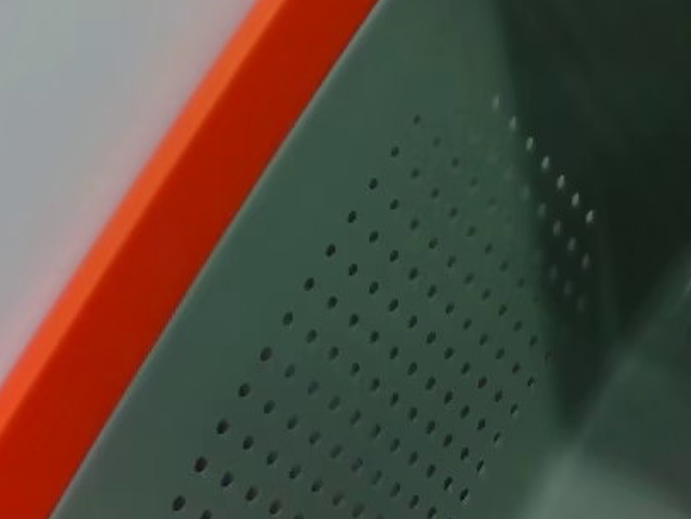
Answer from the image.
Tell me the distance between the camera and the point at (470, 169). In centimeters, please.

The point at (470, 169) lies at roughly 28.1 centimeters from the camera.

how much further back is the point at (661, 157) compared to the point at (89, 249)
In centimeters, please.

Measured from the camera, the point at (661, 157) sits behind the point at (89, 249) by 9.0 centimeters.

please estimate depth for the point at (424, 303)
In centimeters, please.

The depth at the point at (424, 303) is 28.4 centimeters.

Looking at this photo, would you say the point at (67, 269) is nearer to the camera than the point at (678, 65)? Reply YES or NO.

YES

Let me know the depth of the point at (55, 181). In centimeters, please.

The photo places the point at (55, 181) at a depth of 21.9 centimeters.

